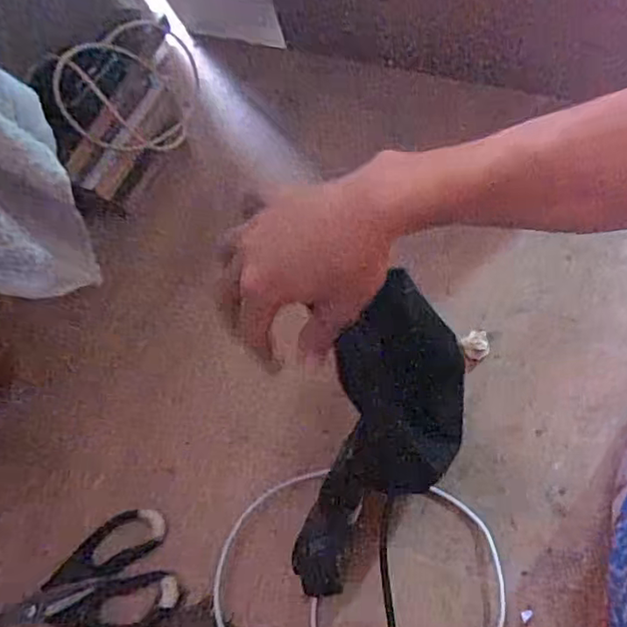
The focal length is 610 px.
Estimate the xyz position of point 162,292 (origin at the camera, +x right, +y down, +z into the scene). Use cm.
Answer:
(-15.3, -2.0, 70.1)

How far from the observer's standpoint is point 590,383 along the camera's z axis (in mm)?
563

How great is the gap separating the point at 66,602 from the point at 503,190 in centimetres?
50.7

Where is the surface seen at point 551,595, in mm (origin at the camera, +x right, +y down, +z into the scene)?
(200, 239, 477)

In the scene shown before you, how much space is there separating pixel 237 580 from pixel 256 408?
0.155 metres

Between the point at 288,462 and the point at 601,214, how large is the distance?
359 mm

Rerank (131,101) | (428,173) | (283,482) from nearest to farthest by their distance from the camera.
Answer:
1. (428,173)
2. (283,482)
3. (131,101)

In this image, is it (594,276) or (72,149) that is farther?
(72,149)

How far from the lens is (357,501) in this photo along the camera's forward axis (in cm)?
47.5

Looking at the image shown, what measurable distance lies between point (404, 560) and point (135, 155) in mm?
557

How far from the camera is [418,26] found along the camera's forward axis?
76.6 cm

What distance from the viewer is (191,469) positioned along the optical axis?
0.604 m

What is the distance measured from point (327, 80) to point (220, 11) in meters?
0.169

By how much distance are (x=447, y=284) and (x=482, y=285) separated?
1.47 inches

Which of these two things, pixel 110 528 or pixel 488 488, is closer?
pixel 488 488

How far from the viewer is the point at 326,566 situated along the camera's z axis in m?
0.452

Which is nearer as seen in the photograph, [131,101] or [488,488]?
[488,488]

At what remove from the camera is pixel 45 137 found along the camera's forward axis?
48.4cm

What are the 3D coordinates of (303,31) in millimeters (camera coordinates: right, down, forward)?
(-6, -391, 895)

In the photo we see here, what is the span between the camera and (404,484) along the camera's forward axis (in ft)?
1.582

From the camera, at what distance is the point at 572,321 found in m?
0.594

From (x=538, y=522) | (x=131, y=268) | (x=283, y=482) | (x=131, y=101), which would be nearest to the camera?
(x=538, y=522)

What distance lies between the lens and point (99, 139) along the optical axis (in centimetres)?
77.4
